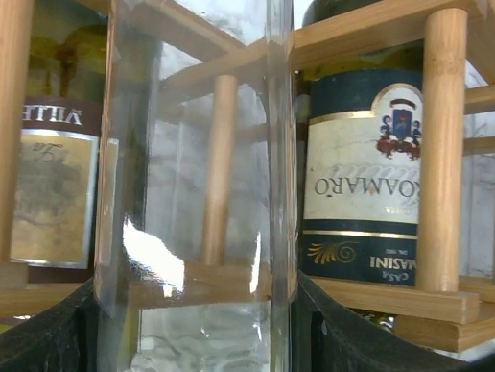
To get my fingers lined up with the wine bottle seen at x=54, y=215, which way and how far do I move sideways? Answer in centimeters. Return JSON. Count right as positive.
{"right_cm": -6.5}

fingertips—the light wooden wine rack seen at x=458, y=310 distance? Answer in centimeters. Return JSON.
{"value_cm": 8.2}

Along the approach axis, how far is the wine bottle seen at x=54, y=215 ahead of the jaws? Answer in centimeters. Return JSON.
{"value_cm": 3.5}

